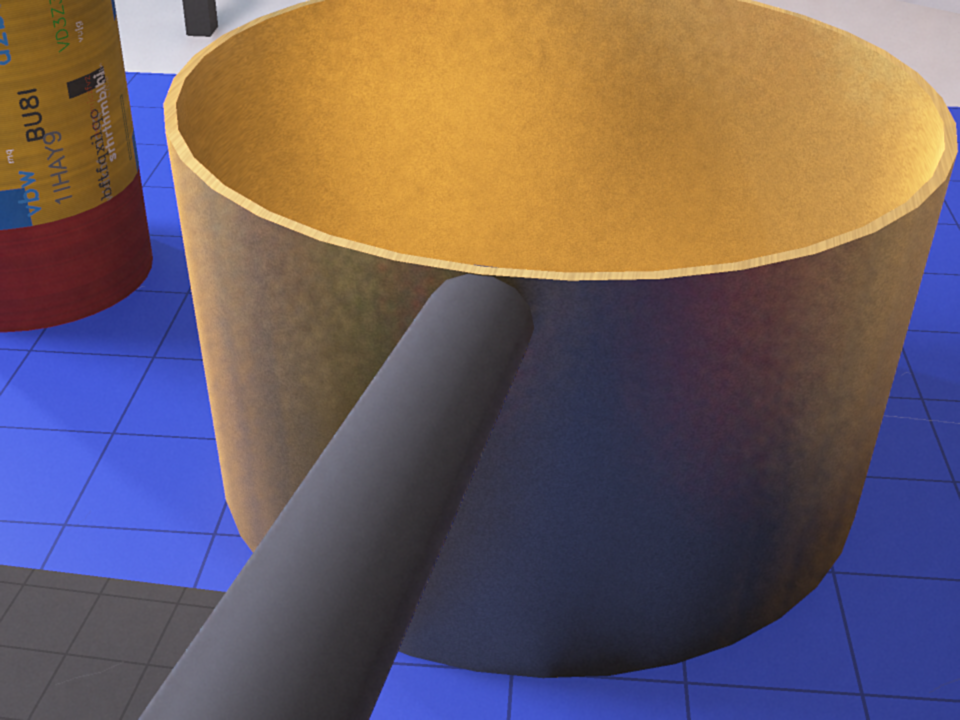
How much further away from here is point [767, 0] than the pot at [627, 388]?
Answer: about 320.9 centimetres
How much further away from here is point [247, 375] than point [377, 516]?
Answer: about 13.7 centimetres
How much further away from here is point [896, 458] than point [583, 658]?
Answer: about 7.9 centimetres
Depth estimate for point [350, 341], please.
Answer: about 26.0 centimetres
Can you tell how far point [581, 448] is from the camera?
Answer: about 26.2 centimetres
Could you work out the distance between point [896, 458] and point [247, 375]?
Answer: about 20.5 centimetres
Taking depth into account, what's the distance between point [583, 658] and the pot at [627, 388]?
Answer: about 8.2 centimetres
